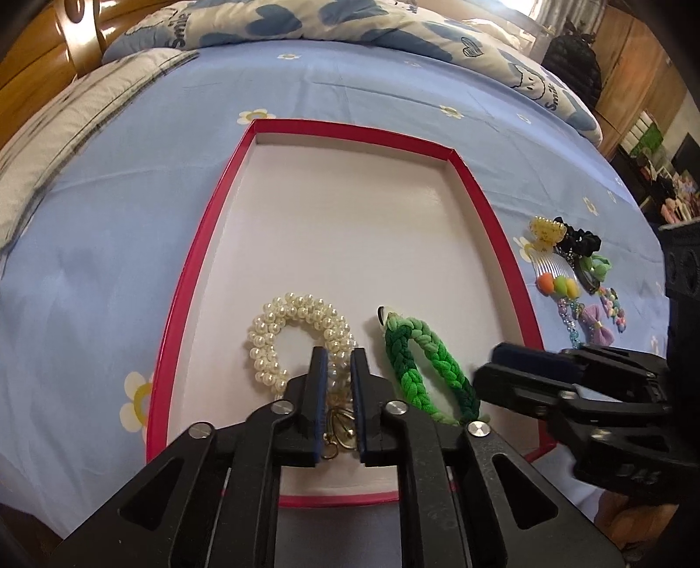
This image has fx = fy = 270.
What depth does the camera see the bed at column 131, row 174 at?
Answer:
About 0.197 metres
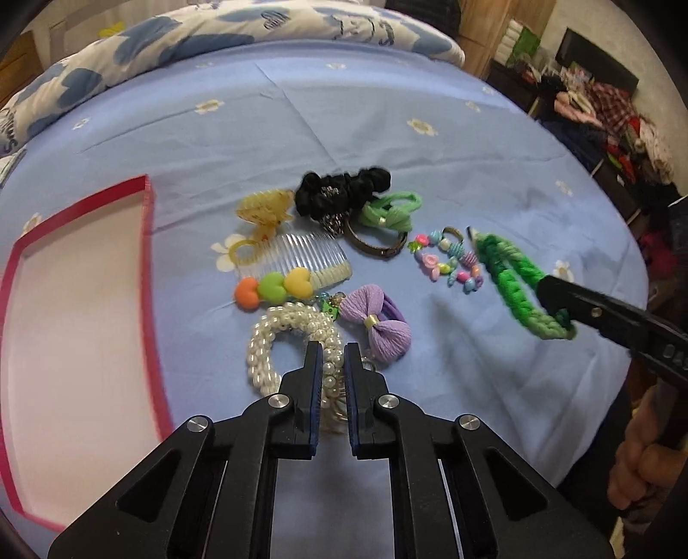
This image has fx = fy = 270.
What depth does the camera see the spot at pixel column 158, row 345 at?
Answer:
About 0.145 metres
